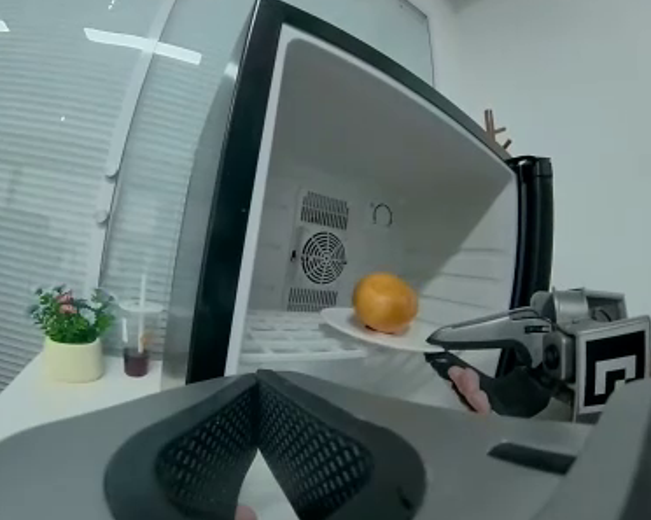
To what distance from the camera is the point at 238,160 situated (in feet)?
0.432

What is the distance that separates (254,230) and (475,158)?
0.990ft

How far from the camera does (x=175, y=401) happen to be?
7.7cm

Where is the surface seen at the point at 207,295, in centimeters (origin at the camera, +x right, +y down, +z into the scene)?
(-6.1, 1.9, 12.8)

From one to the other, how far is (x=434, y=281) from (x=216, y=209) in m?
0.400

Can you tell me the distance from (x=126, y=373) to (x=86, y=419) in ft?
1.766

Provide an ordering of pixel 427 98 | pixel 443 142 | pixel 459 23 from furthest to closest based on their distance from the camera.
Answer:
pixel 459 23, pixel 443 142, pixel 427 98

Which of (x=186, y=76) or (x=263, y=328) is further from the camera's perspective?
(x=186, y=76)

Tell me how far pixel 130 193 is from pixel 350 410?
621 millimetres

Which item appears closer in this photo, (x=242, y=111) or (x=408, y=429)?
(x=408, y=429)

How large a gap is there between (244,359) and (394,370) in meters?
0.373

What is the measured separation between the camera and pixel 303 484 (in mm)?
74

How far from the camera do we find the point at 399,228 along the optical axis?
504 mm

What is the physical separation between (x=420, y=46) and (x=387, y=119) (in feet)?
4.031

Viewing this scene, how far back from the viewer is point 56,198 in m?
0.382

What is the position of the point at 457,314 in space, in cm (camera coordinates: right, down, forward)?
(20.4, 8.4, 40.2)

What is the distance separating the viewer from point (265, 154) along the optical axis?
141mm

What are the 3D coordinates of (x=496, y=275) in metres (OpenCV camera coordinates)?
(0.243, 0.025, 0.362)

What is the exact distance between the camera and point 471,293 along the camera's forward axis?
0.389m

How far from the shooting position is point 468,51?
116.4cm

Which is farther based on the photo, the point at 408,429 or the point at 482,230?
the point at 482,230

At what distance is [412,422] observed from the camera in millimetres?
74

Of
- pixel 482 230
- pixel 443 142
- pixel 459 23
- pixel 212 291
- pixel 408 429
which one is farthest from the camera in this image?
pixel 459 23
